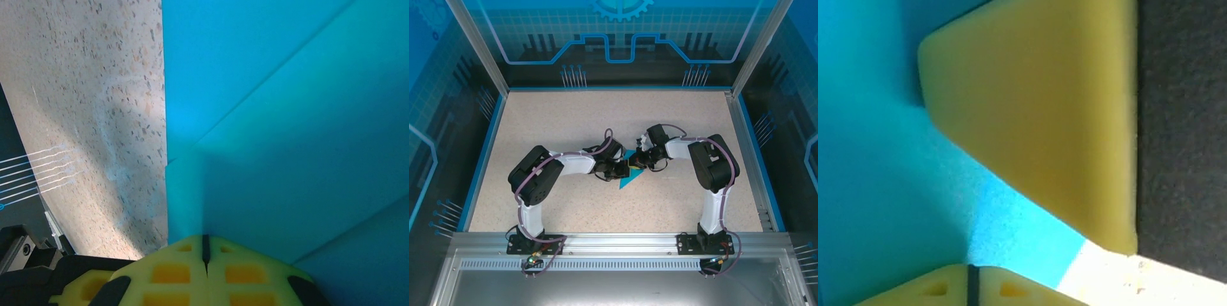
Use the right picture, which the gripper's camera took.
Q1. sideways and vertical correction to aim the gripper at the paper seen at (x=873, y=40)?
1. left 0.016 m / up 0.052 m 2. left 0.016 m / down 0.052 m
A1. 1

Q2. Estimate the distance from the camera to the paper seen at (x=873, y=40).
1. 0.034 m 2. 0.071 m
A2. 2

